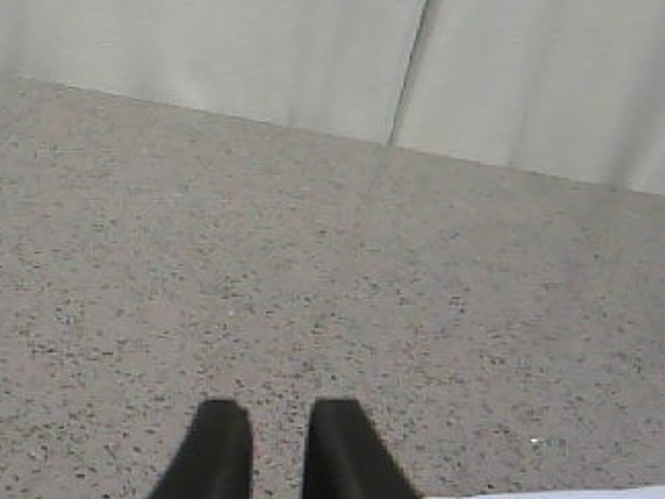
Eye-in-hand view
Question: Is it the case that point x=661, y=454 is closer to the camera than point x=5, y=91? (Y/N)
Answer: Y.

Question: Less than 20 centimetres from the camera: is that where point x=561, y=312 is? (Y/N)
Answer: N.

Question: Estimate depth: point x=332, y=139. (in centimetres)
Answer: Approx. 65.1 centimetres.

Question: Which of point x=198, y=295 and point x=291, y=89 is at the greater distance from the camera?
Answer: Point x=291, y=89.

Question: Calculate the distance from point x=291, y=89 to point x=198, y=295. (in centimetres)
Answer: Approx. 24.5 centimetres.

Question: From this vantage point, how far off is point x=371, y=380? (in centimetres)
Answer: Approx. 40.1 centimetres.

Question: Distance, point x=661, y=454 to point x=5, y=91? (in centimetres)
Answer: Approx. 38.5 centimetres.

